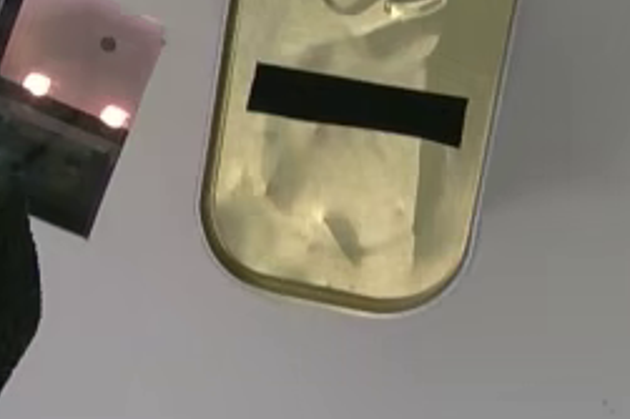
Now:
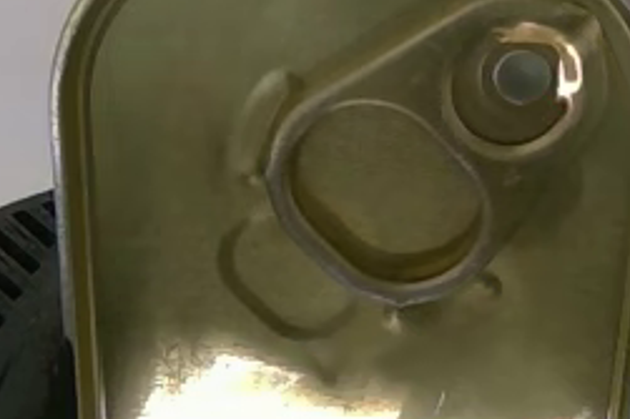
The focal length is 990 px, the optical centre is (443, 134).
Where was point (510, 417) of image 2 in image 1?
moved
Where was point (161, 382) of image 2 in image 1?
moved
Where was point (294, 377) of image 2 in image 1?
moved
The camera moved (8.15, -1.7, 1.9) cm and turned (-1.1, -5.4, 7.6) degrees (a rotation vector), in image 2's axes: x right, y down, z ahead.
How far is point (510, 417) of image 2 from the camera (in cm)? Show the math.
Same point in image 1: it moved, so can't triangulate
Depth by eye ~ 9.2 cm
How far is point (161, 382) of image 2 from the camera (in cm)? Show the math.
Same point in image 1: it moved, so can't triangulate
Depth by eye ~ 9.1 cm
